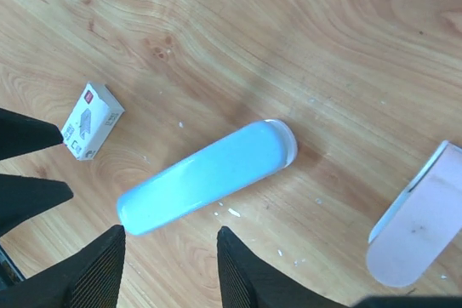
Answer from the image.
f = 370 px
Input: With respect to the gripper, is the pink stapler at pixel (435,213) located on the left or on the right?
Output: Right
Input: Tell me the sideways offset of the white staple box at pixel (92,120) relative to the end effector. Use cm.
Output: 6.4 cm left
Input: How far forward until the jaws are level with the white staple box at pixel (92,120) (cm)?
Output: 13.5 cm
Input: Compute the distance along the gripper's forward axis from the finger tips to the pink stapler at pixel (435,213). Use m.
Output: 0.006 m
